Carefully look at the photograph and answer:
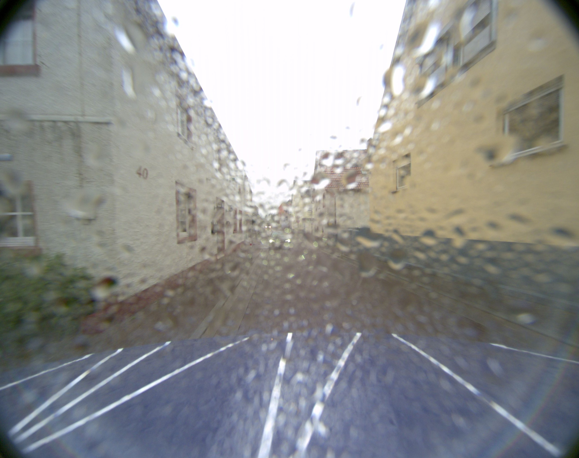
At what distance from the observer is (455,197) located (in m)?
5.23

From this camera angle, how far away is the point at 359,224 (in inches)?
733

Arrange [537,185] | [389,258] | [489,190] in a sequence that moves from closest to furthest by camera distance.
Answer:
[537,185] < [489,190] < [389,258]

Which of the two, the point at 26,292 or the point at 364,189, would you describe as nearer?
the point at 26,292

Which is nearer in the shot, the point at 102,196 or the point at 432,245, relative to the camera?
the point at 102,196

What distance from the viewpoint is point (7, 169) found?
2959mm

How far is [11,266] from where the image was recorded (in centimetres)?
286

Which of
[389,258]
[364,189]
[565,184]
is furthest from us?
[364,189]

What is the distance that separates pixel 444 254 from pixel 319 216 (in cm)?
1678

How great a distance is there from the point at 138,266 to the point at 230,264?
18.0 ft

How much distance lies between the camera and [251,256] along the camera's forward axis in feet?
40.7

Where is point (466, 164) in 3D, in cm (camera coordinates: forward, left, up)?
(490, -422, 161)

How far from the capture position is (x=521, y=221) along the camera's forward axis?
12.7 ft

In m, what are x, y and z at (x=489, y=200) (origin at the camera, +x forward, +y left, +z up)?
(4.42, -4.32, 0.68)

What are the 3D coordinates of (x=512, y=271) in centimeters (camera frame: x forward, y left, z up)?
(408, -446, -81)

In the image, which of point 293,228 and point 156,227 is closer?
point 156,227

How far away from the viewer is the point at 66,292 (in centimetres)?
297

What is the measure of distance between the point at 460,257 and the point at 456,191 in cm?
166

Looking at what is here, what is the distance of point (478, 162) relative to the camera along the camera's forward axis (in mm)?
4605

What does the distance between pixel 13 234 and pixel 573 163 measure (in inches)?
353

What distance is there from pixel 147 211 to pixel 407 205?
7.53 m

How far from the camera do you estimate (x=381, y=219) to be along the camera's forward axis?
28.7ft

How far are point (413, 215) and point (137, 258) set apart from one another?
25.0 ft
